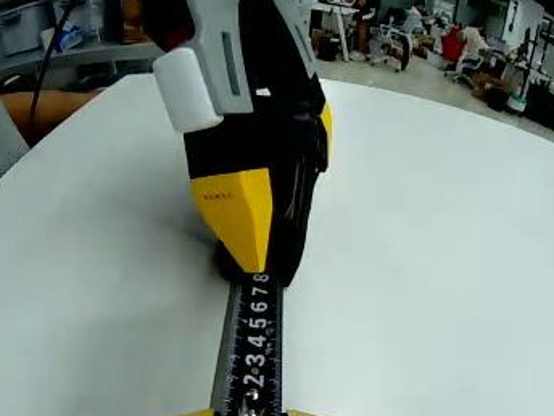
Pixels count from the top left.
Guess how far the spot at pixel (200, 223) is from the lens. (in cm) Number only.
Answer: 22.0
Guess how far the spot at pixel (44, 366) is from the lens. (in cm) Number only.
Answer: 12.5
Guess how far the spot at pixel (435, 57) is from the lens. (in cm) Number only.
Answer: 451.8
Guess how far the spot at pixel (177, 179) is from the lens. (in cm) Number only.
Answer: 26.1
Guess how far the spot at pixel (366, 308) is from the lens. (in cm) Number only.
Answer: 17.6
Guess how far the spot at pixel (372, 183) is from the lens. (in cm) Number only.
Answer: 28.2
